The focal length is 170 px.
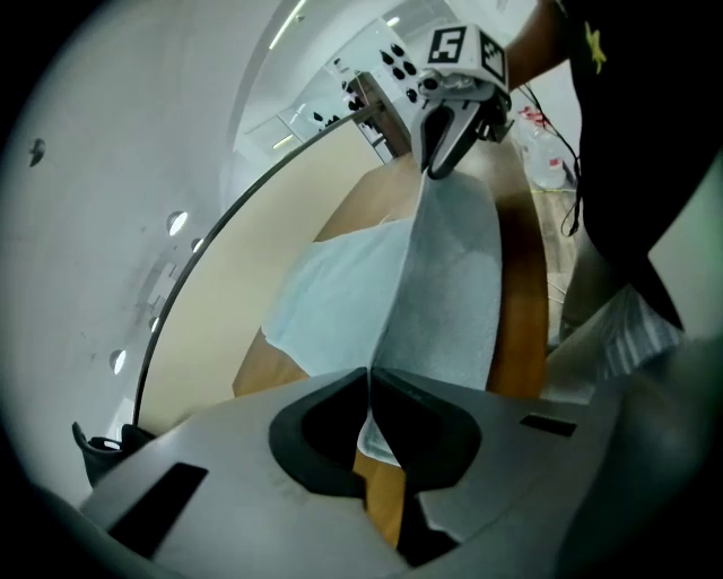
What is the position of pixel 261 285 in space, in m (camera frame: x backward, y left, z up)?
(-0.468, 0.311, 0.006)

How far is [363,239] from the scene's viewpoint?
0.354 m

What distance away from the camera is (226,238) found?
39.0 centimetres

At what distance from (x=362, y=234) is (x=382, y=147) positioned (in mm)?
970

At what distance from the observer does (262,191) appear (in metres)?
0.441

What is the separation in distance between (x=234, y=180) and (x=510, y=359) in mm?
3914

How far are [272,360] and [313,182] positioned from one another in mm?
587

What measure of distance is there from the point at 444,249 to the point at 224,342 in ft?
1.886

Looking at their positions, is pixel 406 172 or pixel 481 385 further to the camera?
pixel 406 172

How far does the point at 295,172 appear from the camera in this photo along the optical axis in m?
0.502

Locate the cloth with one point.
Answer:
(442, 295)

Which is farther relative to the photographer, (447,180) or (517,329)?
(447,180)

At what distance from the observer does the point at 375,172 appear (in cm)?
61.6

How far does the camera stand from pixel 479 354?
0.132 m

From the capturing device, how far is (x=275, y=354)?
1.101 feet

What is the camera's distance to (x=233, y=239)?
15.85 inches

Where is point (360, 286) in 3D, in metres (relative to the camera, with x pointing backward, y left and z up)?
(-0.275, 0.006, 0.002)

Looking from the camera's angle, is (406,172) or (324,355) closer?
(324,355)
